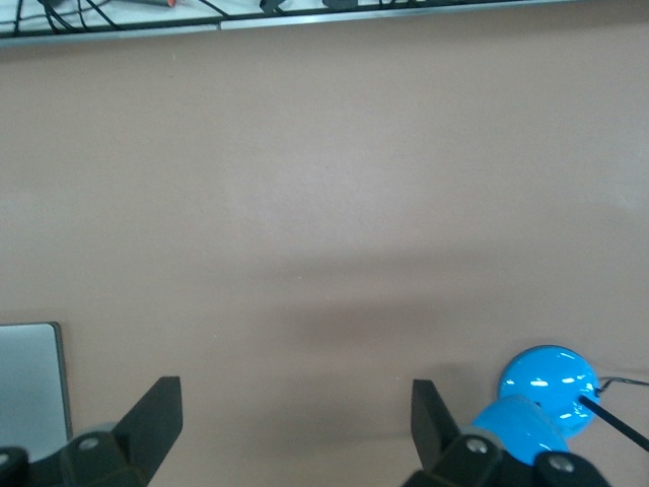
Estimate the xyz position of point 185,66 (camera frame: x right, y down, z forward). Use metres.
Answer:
(-0.196, -0.246, 0.537)

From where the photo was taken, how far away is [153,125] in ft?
1.783

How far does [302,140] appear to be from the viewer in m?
0.543

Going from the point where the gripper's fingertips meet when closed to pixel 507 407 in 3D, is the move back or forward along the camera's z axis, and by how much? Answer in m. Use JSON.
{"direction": "forward", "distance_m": 0.198}

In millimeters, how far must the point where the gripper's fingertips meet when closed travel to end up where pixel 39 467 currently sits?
89

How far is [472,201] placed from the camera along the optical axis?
0.545m

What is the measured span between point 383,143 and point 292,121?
130mm

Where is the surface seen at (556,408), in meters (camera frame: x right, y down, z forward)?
(0.321, 0.229, 0.545)

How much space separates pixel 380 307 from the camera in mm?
557

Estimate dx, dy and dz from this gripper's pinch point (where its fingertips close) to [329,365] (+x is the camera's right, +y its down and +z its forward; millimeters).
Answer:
(14, 114, 400)

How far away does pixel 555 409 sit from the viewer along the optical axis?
54.5 centimetres

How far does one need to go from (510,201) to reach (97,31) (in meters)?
0.617

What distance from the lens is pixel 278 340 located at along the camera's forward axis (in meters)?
0.561

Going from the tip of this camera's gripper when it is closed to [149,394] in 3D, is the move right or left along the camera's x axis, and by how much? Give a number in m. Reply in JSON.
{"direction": "left", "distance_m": 0.049}

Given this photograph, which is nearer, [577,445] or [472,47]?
[472,47]

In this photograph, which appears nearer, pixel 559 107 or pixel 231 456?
pixel 559 107

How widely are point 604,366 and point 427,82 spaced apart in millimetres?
478

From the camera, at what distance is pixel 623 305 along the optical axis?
0.553 m

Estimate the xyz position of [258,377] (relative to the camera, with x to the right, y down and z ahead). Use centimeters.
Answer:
(-10.0, 19.2, 56.5)

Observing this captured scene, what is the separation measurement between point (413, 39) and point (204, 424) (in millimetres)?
621

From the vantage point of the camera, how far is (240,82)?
21.18 inches

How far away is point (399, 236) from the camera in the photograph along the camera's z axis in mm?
550

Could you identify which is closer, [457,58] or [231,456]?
[457,58]

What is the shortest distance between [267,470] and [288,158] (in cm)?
45.4

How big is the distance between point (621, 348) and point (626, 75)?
1.249ft
